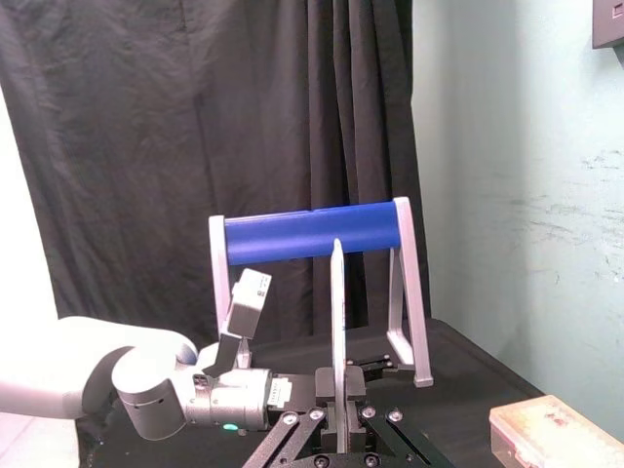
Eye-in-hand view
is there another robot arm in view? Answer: Yes, a white and grey robot arm comes in from the left.
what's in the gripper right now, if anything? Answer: It looks to be holding a thin, pale, upright object with a pointed top.
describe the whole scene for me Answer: A dark table stands in front of a black curtain, with a pale blue-green wall on the right. On the table is a blue bar or panel held up by grey legs, and a shallow box with an orange tint sits at the lower right. A white robot arm reaches in from the left, and black gripper parts show at the bottom.
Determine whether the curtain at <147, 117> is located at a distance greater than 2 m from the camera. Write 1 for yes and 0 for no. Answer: 0
